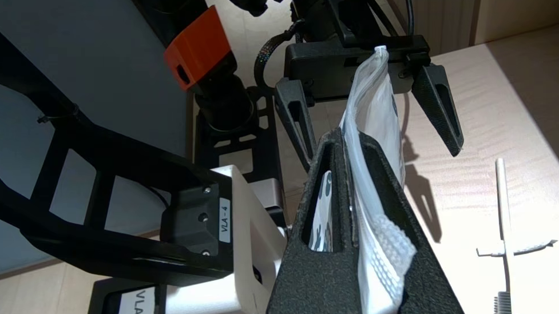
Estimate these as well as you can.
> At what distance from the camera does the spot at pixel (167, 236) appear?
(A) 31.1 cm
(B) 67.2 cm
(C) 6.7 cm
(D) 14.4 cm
A
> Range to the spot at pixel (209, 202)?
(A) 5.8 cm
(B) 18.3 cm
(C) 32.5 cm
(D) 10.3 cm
C
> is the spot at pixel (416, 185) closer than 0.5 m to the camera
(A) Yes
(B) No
A
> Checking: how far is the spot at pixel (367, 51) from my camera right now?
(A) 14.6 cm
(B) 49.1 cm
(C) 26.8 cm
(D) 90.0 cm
C
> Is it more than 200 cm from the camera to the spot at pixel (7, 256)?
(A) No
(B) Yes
A
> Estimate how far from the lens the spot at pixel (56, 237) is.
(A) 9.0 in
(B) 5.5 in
A
